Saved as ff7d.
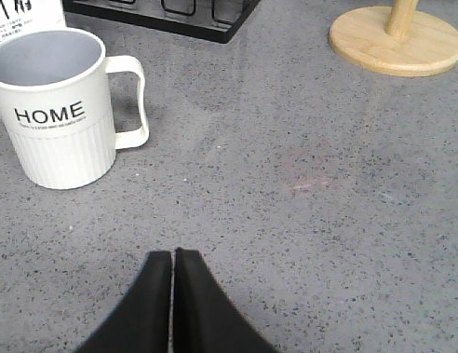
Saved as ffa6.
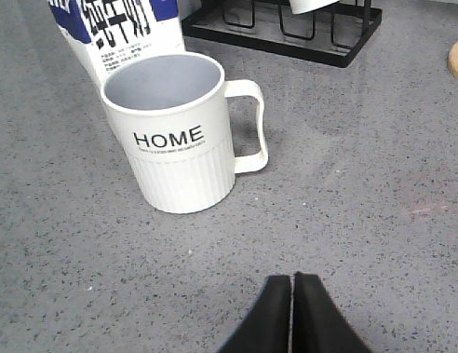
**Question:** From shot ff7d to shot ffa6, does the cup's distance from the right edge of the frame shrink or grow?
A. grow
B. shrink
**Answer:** B

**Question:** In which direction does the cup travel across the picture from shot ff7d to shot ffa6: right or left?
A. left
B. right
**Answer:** B

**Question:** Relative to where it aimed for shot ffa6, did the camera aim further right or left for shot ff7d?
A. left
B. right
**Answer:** B

